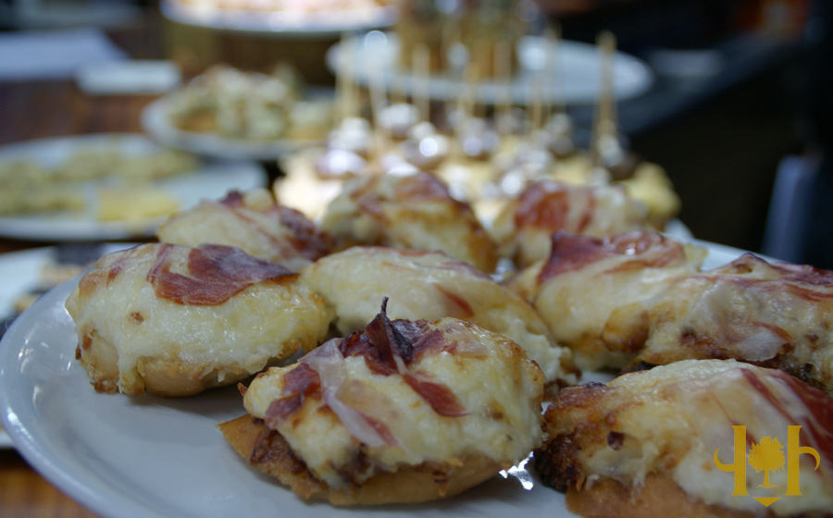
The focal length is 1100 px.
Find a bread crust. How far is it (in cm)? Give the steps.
Pixel: (370, 489)
Edges: (226, 439), (492, 475)
Size in the image = √((492 − 226)² + (475 − 439)²) = 268 px
True size ≈ 7.3 cm
Depth = focal length × true size / size in the image = 1100 × 7.3 / 268 = 30.0 cm
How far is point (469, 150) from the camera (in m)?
0.711
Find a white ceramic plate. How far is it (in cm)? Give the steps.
Pixel: (524, 79)
Edges: (327, 62), (652, 79)
Size in the image = √((652 − 327)² + (79 − 62)²) = 325 px
True size ≈ 26.3 cm
Depth = focal length × true size / size in the image = 1100 × 26.3 / 325 = 89.0 cm
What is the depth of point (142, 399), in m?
0.328
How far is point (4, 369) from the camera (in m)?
0.325
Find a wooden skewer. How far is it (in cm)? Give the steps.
Pixel: (604, 95)
Edges: (597, 164), (608, 31)
Size in the image = √((608 − 597)² + (164 − 31)²) = 133 px
True size ≈ 8.1 cm
Depth = focal length × true size / size in the image = 1100 × 8.1 / 133 = 67.0 cm
